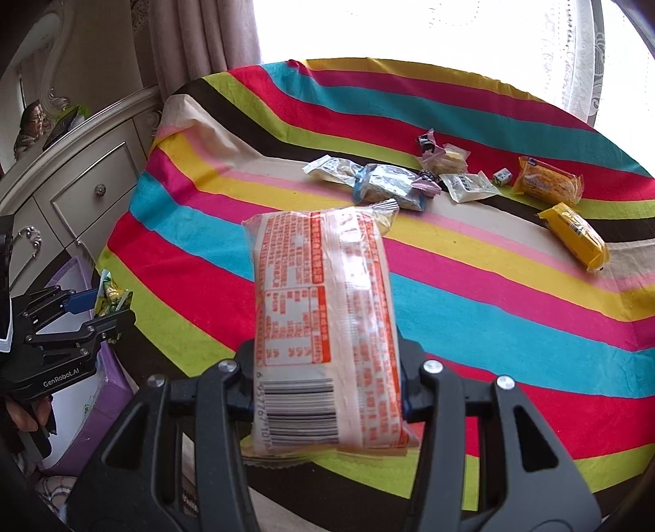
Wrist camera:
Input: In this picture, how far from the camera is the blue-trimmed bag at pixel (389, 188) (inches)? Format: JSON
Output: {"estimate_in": 11.2}
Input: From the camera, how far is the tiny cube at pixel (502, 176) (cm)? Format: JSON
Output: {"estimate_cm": 31.7}
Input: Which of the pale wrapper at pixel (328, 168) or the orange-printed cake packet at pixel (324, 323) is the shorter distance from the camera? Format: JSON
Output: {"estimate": "orange-printed cake packet"}
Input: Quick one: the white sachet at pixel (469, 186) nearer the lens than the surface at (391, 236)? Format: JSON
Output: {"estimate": false}
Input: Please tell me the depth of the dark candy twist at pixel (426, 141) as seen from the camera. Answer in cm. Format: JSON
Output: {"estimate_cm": 33.7}
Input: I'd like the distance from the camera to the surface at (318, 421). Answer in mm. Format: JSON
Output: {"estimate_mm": 65}
